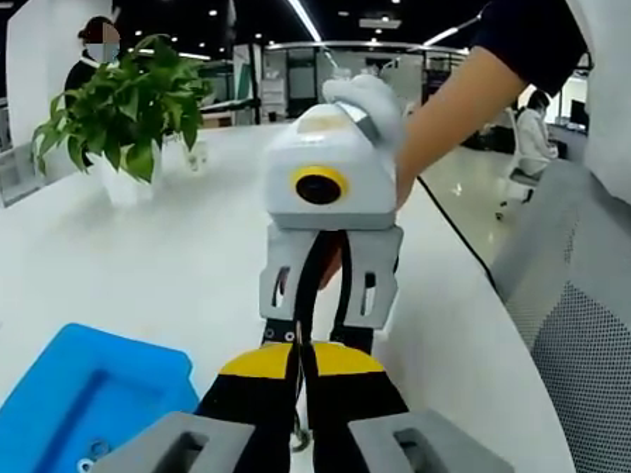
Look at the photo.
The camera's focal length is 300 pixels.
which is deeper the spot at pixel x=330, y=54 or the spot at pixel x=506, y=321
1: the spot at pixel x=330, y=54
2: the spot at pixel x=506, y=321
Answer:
1
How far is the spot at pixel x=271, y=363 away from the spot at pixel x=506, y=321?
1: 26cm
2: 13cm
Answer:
1
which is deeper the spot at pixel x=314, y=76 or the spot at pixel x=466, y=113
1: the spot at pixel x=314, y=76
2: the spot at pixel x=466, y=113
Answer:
1
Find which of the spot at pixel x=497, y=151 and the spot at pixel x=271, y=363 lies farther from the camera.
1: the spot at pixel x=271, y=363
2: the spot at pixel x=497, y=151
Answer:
2
